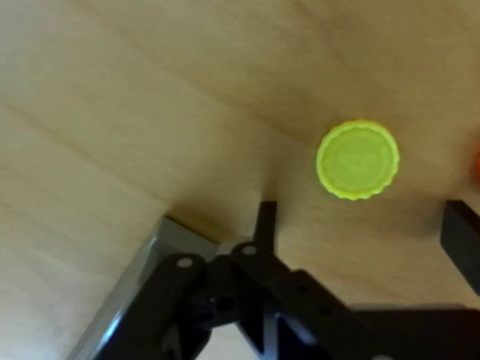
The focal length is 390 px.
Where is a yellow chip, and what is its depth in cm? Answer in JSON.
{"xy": [358, 160], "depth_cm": 14.9}
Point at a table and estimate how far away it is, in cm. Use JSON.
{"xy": [83, 138], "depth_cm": 15.2}
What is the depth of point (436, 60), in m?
0.139
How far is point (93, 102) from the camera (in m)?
0.146
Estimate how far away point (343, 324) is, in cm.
8.1
